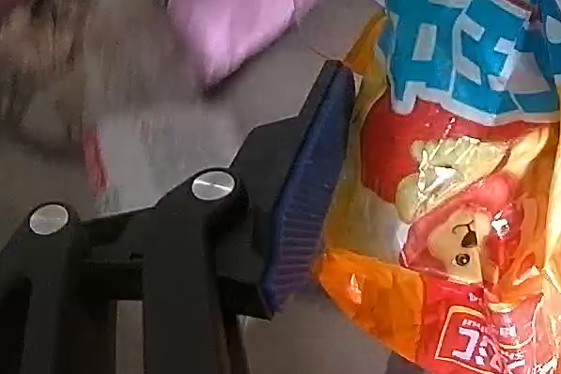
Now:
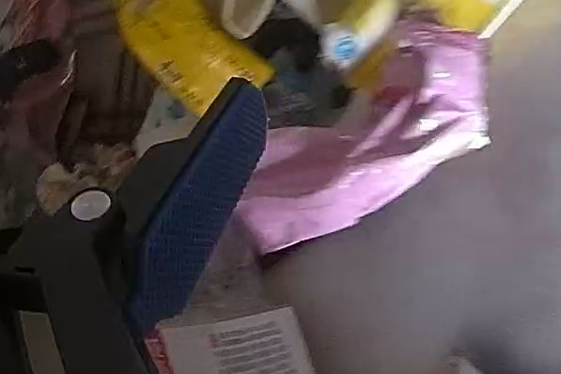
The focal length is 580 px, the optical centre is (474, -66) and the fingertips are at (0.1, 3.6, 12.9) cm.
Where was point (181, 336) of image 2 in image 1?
[112, 127]
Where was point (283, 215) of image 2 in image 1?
[221, 13]
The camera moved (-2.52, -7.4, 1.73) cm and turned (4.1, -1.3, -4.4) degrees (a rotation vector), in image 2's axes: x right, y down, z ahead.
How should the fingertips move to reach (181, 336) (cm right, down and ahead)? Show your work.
Same point in image 1: (112, 127)
Lens distortion: too large to triangulate
Estimated depth: about 15.4 cm
Right of the camera: about -10.8 cm
Down from the camera: about 14.8 cm
Offset = (right, down, depth) - fingertips = (-10.8, 14.8, 15.4) - (0.1, 3.6, 12.9) = (-10.9, 11.2, 2.5) cm
Between the fingers? no
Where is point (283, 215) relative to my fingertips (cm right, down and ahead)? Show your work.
Same point in image 1: (221, 13)
Lens distortion: too large to triangulate
Estimated depth: about 20.6 cm
Right of the camera: about -7.8 cm
Down from the camera: about 11.4 cm
Offset = (right, down, depth) - fingertips = (-7.8, 11.4, 20.6) - (0.1, 3.6, 12.9) = (-7.9, 7.8, 7.7) cm
Between the fingers? no
